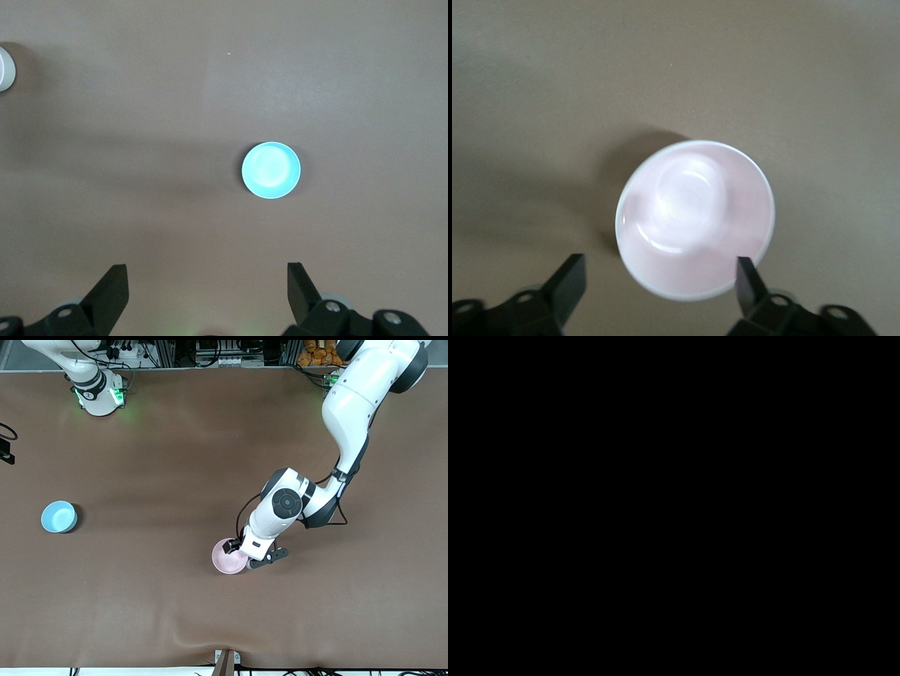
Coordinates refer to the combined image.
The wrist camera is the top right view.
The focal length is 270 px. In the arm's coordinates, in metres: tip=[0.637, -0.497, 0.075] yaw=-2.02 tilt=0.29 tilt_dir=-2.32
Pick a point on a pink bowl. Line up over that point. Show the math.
Pink bowl: at (693, 218)
Going straight down, the gripper lands at: (647, 239)
Gap right in the picture: about 0.041 m
Gap up in the picture: about 0.011 m
Picture right, in the arm's axes = (cos(yaw), sin(yaw)) = (cos(-2.02), sin(-2.02)) = (-0.434, -0.901)
Picture up, in the arm's axes = (-sin(yaw), cos(yaw)) = (0.901, -0.434)
Move = gap right * picture right + gap up * picture up = 0.041 * (-0.434, -0.901) + 0.011 * (0.901, -0.434) = (-0.008, -0.042) m
Target = tip + move = (0.637, -0.497) + (-0.008, -0.042) = (0.629, -0.539) m
Length of the move = sqrt((-0.008)^2 + (-0.042)^2) = 0.043 m
Lined up to begin with (within 0.02 m)? 0.043 >= 0.02, so no
